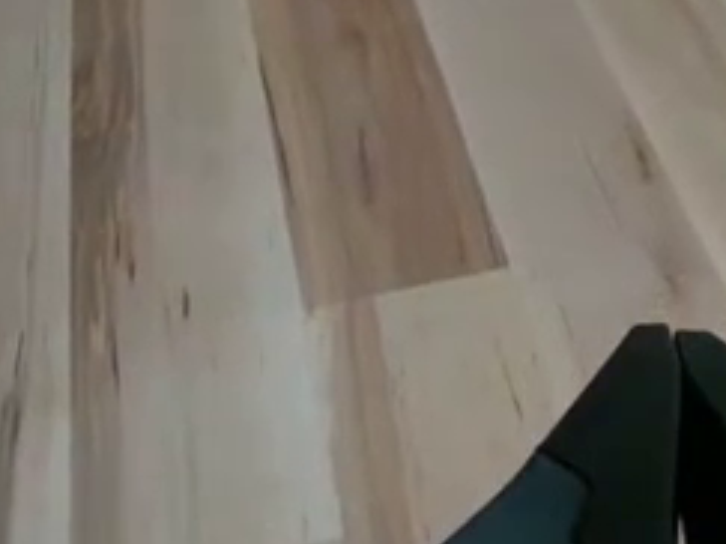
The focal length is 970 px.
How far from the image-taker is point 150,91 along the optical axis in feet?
0.831

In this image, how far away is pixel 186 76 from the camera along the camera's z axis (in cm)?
25.6

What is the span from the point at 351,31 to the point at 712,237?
0.367 feet

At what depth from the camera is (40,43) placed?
0.876 ft

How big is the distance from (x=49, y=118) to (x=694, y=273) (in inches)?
6.12

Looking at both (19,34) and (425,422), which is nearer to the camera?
(425,422)

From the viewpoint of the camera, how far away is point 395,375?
0.198 meters

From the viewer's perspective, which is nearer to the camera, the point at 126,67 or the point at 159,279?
the point at 159,279

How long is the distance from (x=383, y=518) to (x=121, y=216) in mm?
93

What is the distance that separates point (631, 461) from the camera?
71mm

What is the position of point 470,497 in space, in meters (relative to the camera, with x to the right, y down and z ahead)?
(0.020, 0.041, 0.181)

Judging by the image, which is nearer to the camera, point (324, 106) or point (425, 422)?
point (425, 422)

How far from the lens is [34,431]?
0.651 ft

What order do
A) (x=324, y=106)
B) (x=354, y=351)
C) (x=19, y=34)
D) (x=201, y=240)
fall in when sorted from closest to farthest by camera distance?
(x=354, y=351) → (x=201, y=240) → (x=324, y=106) → (x=19, y=34)

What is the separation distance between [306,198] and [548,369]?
0.228 ft

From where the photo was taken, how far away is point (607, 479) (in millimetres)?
69

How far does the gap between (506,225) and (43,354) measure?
9.6 centimetres

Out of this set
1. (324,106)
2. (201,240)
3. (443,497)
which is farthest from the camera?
(324,106)

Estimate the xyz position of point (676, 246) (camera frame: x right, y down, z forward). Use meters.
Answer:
(0.070, -0.005, 0.210)

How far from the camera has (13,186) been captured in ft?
0.776

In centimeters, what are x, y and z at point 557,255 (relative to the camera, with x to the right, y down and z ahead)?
(4.3, -0.3, 21.2)

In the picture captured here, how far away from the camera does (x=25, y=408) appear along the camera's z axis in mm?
202

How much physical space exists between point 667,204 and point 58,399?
13.2 centimetres
